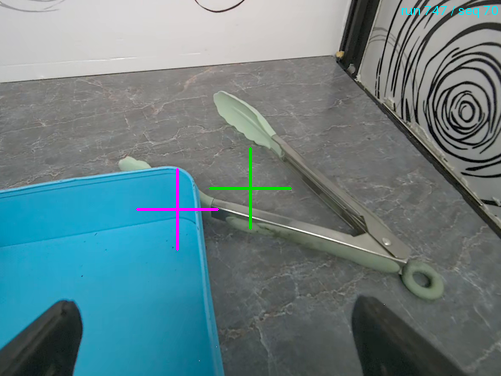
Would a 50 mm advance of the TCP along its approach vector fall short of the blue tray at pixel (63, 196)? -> yes
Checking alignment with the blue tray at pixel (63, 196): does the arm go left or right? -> left
